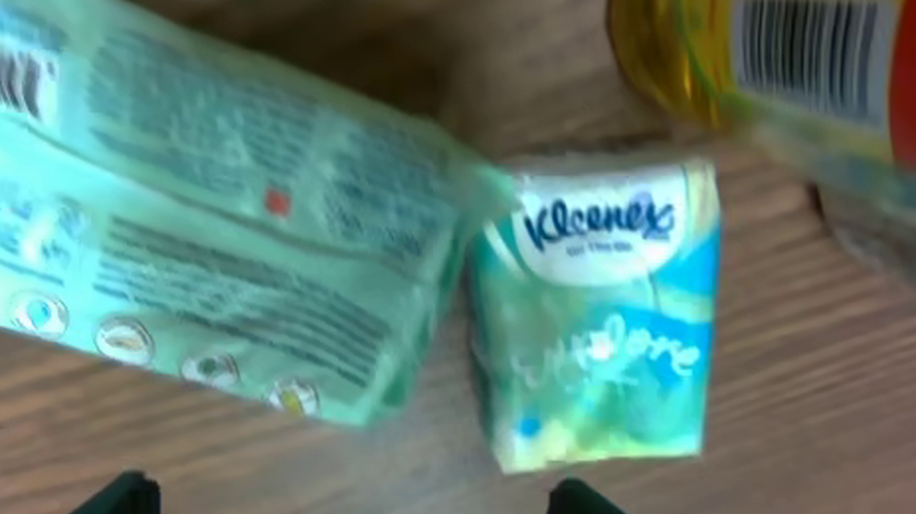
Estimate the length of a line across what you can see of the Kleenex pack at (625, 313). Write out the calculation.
Actual span ≈ 5.2 cm
Edge pixels: (471, 313), (715, 313)
Apparent span = 715 - 471 = 244 px
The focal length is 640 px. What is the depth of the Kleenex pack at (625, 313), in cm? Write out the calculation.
Distance from the camera = focal length × actual span / apparent span = 640 × 5.2 / 244 = 13.6 cm
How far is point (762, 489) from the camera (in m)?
0.205
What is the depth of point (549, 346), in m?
0.139
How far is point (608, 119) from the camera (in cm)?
15.0
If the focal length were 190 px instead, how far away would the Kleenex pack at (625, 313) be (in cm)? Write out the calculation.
Distance from the camera = focal length × actual span / apparent span = 190 × 5.2 / 244 = 4.0 cm
